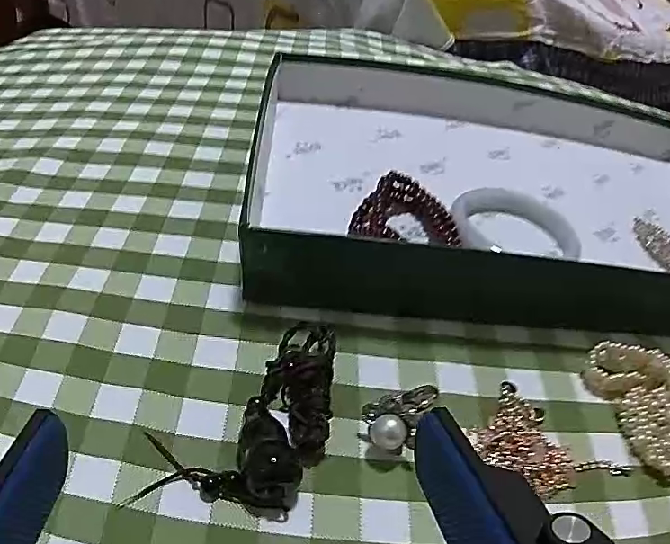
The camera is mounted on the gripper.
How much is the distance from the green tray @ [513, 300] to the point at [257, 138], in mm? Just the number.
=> 133
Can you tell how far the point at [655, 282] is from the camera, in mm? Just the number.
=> 206
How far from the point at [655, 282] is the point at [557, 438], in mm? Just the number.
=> 81
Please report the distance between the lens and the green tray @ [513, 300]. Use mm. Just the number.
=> 213
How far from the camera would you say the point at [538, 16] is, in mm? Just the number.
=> 699
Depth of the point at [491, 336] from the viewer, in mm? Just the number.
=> 218
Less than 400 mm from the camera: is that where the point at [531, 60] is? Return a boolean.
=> False
